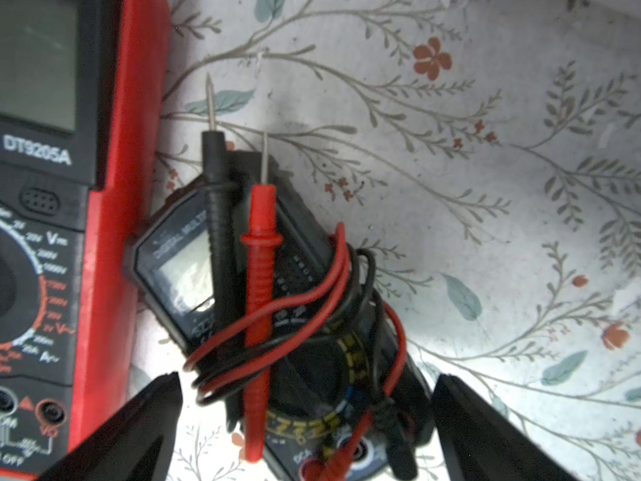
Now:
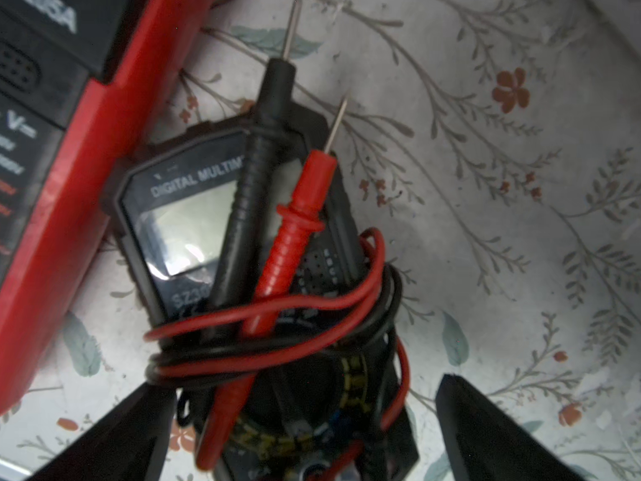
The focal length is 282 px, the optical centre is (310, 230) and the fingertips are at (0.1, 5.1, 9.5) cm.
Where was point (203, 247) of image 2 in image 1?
[202, 284]
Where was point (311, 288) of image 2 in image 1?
[294, 290]
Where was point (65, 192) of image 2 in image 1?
[97, 276]
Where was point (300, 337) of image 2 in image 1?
[294, 332]
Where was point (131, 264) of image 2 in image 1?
[157, 313]
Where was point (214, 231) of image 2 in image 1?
[205, 270]
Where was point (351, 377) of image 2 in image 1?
[351, 355]
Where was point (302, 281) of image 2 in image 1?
[285, 286]
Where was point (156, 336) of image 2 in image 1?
[190, 364]
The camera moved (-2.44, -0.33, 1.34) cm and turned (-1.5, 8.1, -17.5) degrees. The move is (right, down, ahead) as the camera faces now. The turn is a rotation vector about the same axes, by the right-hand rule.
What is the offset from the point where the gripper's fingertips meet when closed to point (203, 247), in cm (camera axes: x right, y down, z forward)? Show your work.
In image 1: (202, 284)
Lens distortion: small
Without the rotation = (202, 284) rotated by (1.5, -8.1, 17.5) degrees = (143, 236)
Disparity in x = 143 - 203 = -60 px
Pixels from centre = 143 - 310 = -167 px
Depth = (focal length × move right - pixels from centre × move ahead) / disparity = (282 × (-2.44) - (-167) × 1.34) / (-60) = (-688.08 - (-223.78)) / (-60) = -464.3 / (-60) = 7.7 cm
Right of the camera = (x - centre x) × depth / focal length = (203 - 310) × 7.7 / 282 = -2.9 cm
Down from the camera = (y - centre y) × depth / focal length = (247 - 230) × 7.7 / 282 = 0.5 cm
Offset = (right, down, depth) - fingertips = (-2.9, 0.5, 7.7) - (0.1, 5.1, 9.5) = (-3.0, -4.6, -1.8) cm
Between the fingers? no
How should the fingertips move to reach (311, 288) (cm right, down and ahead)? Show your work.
In image 1: (294, 290)
Lens distortion: small
Without the rotation = (294, 290) rotated by (1.5, -8.1, 17.5) degrees = (238, 270)
Disparity in x = 238 - 311 = -73 px
Pixels from centre = 238 - 310 = -72 px
Depth = (focal length × move right - pixels from centre × move ahead) / disparity = (282 × (-2.44) - (-72) × 1.34) / (-73) = (-688.08 - (-96.48)) / (-73) = -591.6 / (-73) = 8.1 cm
Right of the camera = (x - centre x) × depth / focal length = (311 - 310) × 8.1 / 282 = 0.0 cm
Down from the camera = (y - centre y) × depth / focal length = (288 - 230) × 8.1 / 282 = 1.7 cm
Offset = (right, down, depth) - fingertips = (0.0, 1.7, 8.1) - (0.1, 5.1, 9.5) = (-0.1, -3.4, -1.4) cm
Between the fingers? no
